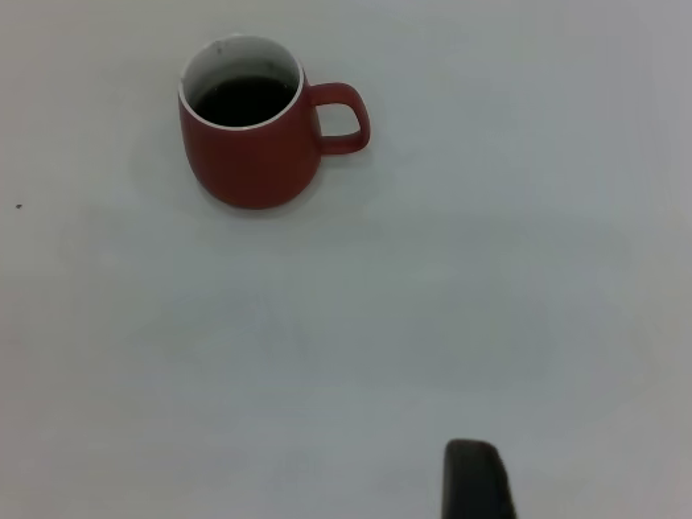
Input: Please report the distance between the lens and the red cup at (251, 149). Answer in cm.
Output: 50.8 centimetres
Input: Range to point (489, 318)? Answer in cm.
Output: 53.1 centimetres
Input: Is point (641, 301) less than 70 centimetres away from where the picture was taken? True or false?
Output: true
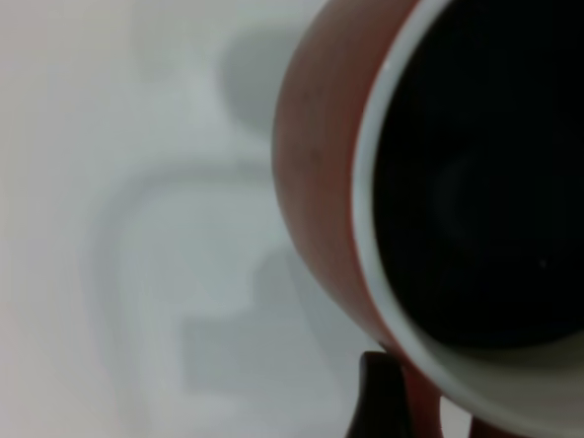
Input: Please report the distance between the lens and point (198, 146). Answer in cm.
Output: 18.8 centimetres
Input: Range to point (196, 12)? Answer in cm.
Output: 18.0 centimetres
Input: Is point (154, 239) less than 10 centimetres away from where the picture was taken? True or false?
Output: false
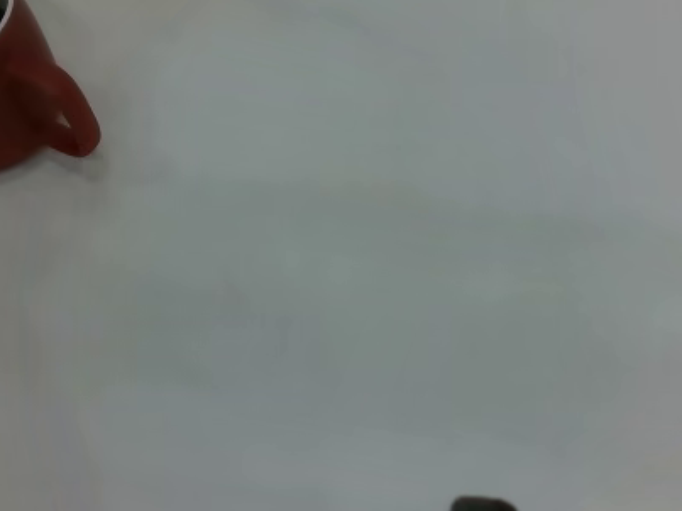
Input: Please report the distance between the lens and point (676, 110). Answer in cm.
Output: 61.2 centimetres
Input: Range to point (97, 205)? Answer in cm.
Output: 56.8 centimetres
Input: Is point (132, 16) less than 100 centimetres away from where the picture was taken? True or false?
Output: true
